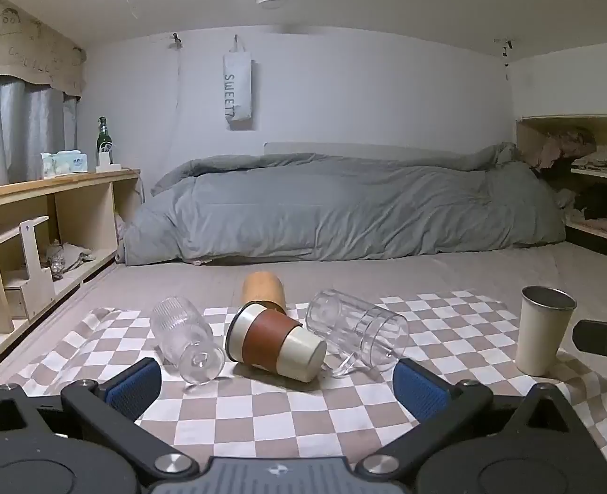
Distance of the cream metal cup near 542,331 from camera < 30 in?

yes

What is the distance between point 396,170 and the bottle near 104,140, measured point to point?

50.5 in

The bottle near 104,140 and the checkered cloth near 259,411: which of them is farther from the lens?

the bottle

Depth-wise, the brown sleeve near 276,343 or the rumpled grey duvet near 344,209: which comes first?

the brown sleeve

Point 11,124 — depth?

32.7 in

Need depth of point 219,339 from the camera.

19.0 in

